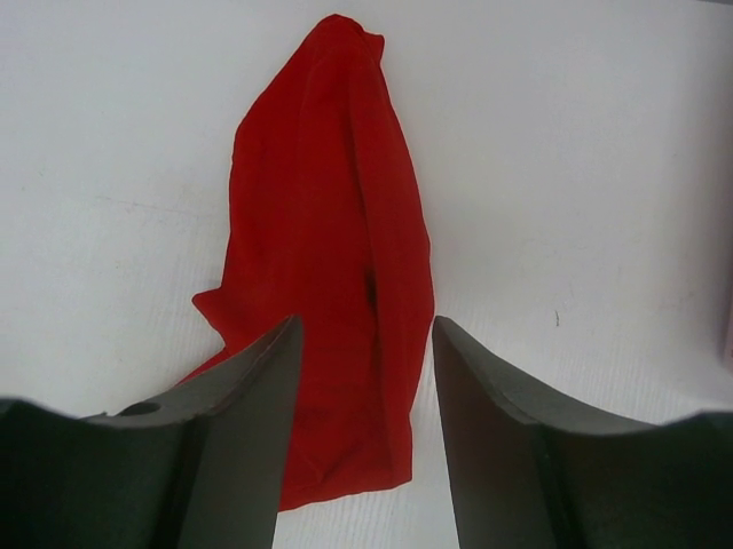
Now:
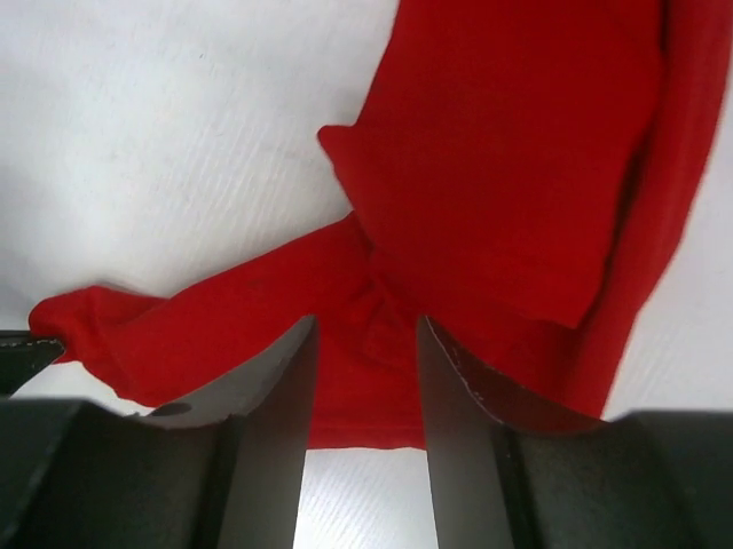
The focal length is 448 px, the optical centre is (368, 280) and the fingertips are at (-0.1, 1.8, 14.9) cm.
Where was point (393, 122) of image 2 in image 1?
[241, 281]
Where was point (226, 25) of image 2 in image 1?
[129, 246]
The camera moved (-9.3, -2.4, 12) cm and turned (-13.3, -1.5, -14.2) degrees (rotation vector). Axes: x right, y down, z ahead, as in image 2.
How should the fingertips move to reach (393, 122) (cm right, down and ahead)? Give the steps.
In image 1: (241, 281)
Lens distortion: small
Without the rotation = (241, 281) rotated by (13.3, 1.5, 14.2) degrees = (266, 145)
Disparity in x = 266 - 393 = -127 px
Pixels from centre = 266 - 368 = -102 px
Depth = (focal length × move right - pixels from centre × move ahead) / disparity = (448 × (-9.3) - (-102) × 12) / (-127) = (-4166.4 - (-1224)) / (-127) = -2942.4 / (-127) = 23.2 cm
Right of the camera = (x - centre x) × depth / focal length = (393 - 368) × 23.2 / 448 = 1.3 cm
Down from the camera = (y - centre y) × depth / focal length = (122 - 280) × 23.2 / 448 = -8.2 cm
From the fingertips = (right, down, depth) - fingertips = (1.3, -8.2, 23.2) - (-0.1, 1.8, 14.9) = (1.4, -10.0, 8.3) cm
If I closed now, would that point be between the fingertips? no
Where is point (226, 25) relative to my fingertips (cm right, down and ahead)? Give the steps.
In image 1: (129, 246)
Lens distortion: small
Without the rotation = (129, 246) rotated by (13.3, 1.5, 14.2) degrees = (159, 79)
Disparity in x = 159 - 226 = -67 px
Pixels from centre = 159 - 368 = -209 px
Depth = (focal length × move right - pixels from centre × move ahead) / disparity = (448 × (-9.3) - (-209) × 12) / (-67) = (-4166.4 - (-2508)) / (-67) = -1658.4 / (-67) = 24.8 cm
Right of the camera ≈ -7.9 cm
Down from the camera ≈ -14.3 cm
From the fingertips = (right, down, depth) - fingertips = (-7.9, -14.3, 24.8) - (-0.1, 1.8, 14.9) = (-7.8, -16.1, 9.9) cm
If I closed now, would that point be between the fingertips? no
